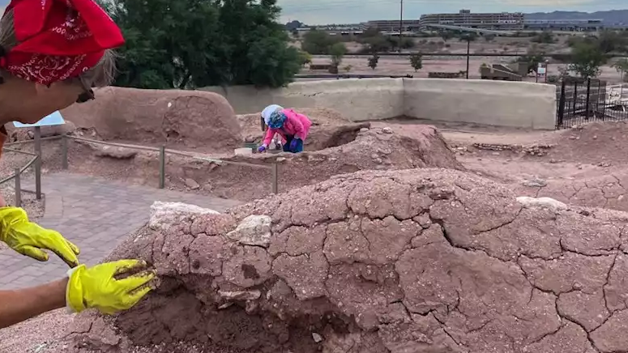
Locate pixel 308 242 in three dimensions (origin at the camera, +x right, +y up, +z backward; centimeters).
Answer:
(-3, -30, -328)

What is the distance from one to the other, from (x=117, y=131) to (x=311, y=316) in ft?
34.3

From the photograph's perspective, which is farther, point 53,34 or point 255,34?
point 255,34

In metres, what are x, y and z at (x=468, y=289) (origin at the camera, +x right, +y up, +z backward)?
(0.63, -0.47, -3.08)

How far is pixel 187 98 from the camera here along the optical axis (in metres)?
12.9

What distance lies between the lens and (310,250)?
3263 millimetres

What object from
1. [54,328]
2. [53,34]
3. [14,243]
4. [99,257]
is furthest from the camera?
[99,257]

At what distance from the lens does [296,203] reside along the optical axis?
3.49m

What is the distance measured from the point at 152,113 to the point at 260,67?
929 centimetres

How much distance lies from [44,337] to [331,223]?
1.79m

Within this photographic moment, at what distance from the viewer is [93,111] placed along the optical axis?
513 inches

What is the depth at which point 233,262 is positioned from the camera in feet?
11.1

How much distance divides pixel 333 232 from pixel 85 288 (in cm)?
143

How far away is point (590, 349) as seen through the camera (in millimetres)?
2937

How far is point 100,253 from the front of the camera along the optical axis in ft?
22.3

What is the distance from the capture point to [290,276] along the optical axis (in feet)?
10.6

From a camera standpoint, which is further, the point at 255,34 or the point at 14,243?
the point at 255,34

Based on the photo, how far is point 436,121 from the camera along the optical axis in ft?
74.6

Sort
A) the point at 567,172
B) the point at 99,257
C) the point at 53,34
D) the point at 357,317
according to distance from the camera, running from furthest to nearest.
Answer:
1. the point at 567,172
2. the point at 99,257
3. the point at 357,317
4. the point at 53,34

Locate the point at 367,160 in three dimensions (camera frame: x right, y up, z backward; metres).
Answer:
(0.70, 0.21, -9.77)

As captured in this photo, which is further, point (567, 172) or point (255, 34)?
point (255, 34)

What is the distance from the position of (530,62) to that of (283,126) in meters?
32.9

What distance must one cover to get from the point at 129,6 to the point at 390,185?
18.4m
